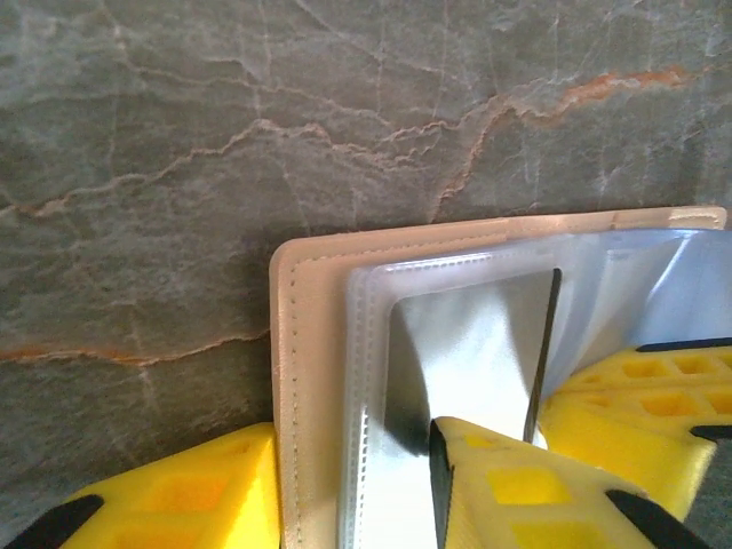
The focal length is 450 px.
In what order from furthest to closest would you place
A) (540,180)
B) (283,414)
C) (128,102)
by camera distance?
1. (540,180)
2. (283,414)
3. (128,102)

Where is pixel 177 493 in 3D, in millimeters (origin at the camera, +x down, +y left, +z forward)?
(34, 28, 69)

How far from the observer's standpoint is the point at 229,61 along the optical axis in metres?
0.070

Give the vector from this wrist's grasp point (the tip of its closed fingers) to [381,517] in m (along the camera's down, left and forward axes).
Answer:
(0.021, -0.004, 0.010)

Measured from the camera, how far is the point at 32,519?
73 millimetres

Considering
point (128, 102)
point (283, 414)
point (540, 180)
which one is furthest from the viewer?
point (540, 180)

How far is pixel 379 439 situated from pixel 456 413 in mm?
22

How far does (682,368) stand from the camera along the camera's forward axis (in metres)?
0.125

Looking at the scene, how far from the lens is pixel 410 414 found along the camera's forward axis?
101mm

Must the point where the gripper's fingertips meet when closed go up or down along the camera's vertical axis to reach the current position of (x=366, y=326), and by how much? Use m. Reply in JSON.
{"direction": "up", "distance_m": 0.025}

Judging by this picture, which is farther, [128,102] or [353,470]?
[353,470]

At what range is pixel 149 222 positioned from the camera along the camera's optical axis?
70mm

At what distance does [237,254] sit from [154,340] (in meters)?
0.020

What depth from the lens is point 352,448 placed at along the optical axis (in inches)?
3.77

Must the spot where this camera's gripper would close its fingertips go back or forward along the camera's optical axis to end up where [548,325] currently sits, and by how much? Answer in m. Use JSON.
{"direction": "forward", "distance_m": 0.024}

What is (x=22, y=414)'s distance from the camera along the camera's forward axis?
2.68 inches

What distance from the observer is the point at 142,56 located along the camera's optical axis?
0.210ft

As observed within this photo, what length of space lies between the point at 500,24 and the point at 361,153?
4.2cm

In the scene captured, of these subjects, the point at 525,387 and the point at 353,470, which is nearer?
the point at 353,470

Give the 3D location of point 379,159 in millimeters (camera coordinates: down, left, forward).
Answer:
(-23, -4, 87)

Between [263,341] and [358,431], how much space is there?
0.029 metres

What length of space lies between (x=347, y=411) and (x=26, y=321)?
58mm

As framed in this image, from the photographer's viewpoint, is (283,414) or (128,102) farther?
(283,414)

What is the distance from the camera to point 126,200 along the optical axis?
6.8 cm

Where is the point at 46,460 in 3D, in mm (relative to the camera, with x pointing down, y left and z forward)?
(30, 50, 72)

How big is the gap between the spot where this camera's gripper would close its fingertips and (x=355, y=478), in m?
0.011
